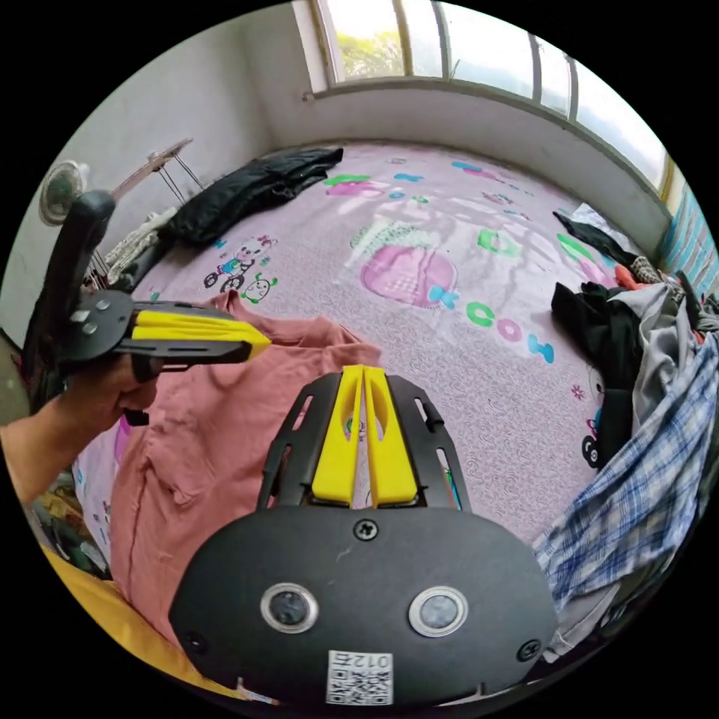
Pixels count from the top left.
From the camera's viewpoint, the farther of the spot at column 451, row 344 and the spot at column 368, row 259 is the spot at column 368, row 259.
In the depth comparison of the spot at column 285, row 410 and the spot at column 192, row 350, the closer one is the spot at column 192, row 350.
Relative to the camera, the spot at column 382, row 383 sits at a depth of 4.1 inches.
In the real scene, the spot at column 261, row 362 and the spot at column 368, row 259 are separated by 7.5 inches, point to point.
